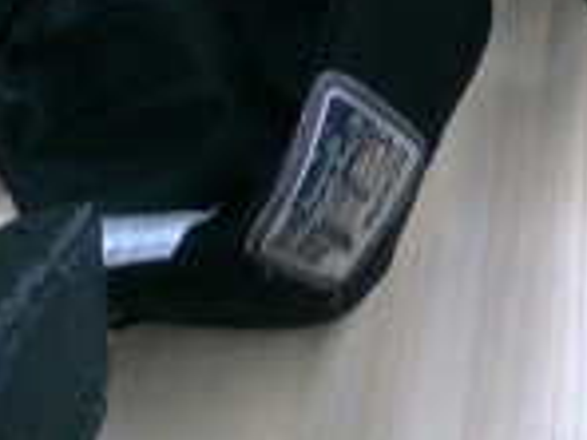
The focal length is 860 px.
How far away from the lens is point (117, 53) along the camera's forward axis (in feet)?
0.866

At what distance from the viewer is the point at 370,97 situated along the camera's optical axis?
14.5cm

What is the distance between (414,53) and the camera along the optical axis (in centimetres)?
15.5

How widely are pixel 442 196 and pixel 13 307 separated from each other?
7.75 inches

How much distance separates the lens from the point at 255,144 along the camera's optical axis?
242 millimetres

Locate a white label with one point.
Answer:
[156,235]

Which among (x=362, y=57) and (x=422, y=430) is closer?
(x=362, y=57)

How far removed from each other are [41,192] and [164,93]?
0.151ft

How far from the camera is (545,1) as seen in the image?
0.300m

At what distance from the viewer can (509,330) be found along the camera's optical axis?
23.6 cm

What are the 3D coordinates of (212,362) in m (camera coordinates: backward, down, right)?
(-0.233, 0.038, -0.022)

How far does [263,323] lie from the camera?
229 mm

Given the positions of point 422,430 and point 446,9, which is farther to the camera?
point 422,430

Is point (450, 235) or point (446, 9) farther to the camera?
point (450, 235)

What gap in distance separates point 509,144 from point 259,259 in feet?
0.494

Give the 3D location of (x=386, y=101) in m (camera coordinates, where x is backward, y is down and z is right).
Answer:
(-0.149, -0.021, 0.016)

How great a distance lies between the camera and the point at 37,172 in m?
0.258

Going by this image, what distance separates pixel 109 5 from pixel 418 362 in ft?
0.488
